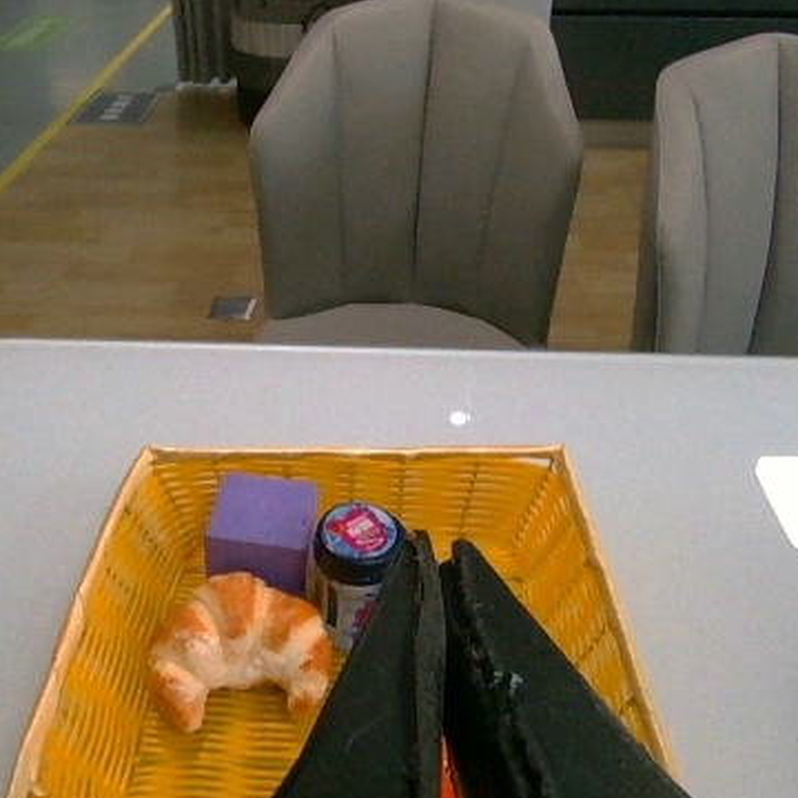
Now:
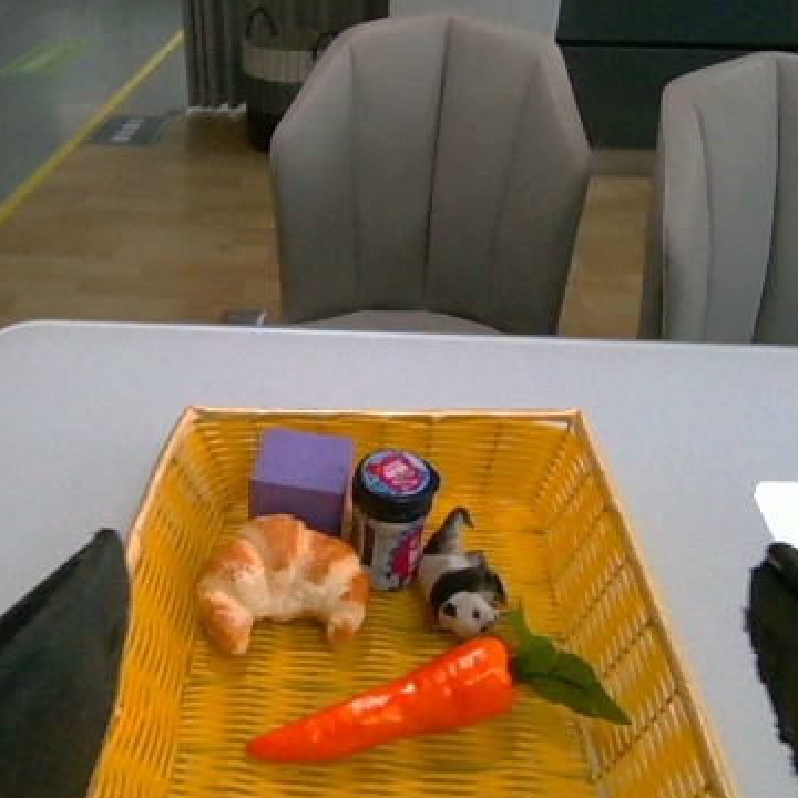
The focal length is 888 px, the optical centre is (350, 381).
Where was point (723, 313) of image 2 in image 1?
[721, 311]
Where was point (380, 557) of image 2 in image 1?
[345, 618]
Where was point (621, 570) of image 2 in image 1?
[603, 636]
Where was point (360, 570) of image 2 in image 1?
[323, 634]
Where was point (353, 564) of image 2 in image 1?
[316, 627]
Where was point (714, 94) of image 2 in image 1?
[712, 80]
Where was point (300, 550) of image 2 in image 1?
[258, 615]
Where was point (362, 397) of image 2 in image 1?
[337, 420]
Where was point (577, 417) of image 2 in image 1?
[559, 454]
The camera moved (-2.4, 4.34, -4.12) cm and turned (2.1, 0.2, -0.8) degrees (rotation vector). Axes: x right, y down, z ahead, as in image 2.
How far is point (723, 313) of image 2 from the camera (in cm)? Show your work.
In image 1: (721, 311)
Lens distortion: small
With the camera's turn undone = (721, 311) rotated by (-2.1, -0.2, 0.8) degrees = (717, 349)
Disparity in y = 349 − 313 = 36 px
Pixels from centre = 349 − 381 = -32 px
Depth = (focal length × move down − pixels from centre × move ahead) ÷ disparity = (888 × 4.34 − (-32) × (-4.12)) ÷ 36 = (3853.92 − 131.84) ÷ 36 = 3722.08 ÷ 36 = 103.4 cm
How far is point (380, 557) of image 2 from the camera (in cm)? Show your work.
In image 1: (345, 618)
Lens distortion: small
With the camera's turn undone = (345, 618) rotated by (-2.1, -0.2, 0.8) degrees = (338, 653)
Disparity in y = 653 − 557 = 96 px
Pixels from centre = 653 − 381 = 272 px
Depth = (focal length × move down − pixels from centre × move ahead) ÷ disparity = (888 × 4.34 − 272 × (-4.12)) ÷ 96 = (3853.92 − (-1120.64)) ÷ 96 = 4974.56 ÷ 96 = 51.8 cm
